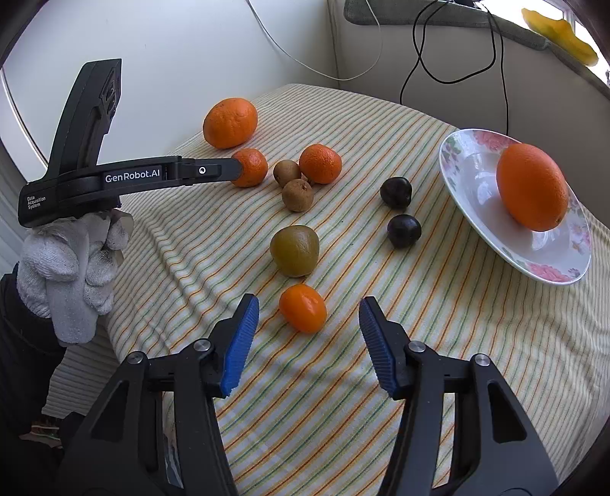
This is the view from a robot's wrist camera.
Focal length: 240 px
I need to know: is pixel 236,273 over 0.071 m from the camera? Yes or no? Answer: yes
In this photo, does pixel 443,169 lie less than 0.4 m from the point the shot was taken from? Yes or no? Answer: yes
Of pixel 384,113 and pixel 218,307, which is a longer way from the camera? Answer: pixel 384,113
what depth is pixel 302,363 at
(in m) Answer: 0.123 m
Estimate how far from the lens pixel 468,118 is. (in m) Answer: 0.341 m
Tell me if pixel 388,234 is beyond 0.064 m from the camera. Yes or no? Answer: yes
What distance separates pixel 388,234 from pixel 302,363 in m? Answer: 0.101 m
